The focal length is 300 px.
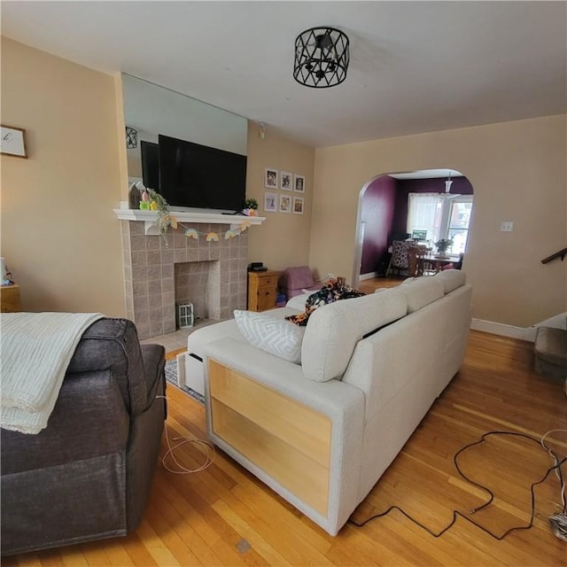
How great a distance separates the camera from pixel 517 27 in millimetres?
1819

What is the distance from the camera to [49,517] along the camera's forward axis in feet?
3.28

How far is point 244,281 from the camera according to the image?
4.00 metres

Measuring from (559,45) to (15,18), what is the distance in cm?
348

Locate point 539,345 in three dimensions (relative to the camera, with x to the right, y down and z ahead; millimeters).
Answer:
(2266, 552, 2684)

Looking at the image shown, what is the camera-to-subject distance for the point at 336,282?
226cm

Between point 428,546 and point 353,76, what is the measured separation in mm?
2991

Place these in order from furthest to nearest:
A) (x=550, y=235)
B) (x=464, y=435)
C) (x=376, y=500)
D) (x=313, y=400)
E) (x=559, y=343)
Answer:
1. (x=550, y=235)
2. (x=559, y=343)
3. (x=464, y=435)
4. (x=376, y=500)
5. (x=313, y=400)

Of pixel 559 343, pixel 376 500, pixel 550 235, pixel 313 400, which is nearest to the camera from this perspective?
pixel 313 400

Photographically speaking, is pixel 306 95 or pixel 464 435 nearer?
pixel 464 435

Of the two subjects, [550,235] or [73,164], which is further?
[550,235]

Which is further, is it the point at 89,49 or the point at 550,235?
the point at 550,235

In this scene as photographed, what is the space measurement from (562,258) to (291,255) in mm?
3291

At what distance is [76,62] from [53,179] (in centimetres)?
96

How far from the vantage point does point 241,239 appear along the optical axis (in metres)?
3.86

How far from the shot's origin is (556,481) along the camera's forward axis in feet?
5.03

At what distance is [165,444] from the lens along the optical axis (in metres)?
1.69

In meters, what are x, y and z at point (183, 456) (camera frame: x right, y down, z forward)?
(-0.53, 0.92, 1.61)

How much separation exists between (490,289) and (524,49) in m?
2.52

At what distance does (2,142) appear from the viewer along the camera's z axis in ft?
7.21

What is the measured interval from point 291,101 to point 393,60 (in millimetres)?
1112

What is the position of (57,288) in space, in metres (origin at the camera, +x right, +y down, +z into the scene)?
(-1.95, 0.04, 2.62)

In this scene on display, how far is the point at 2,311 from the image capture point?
2158 mm
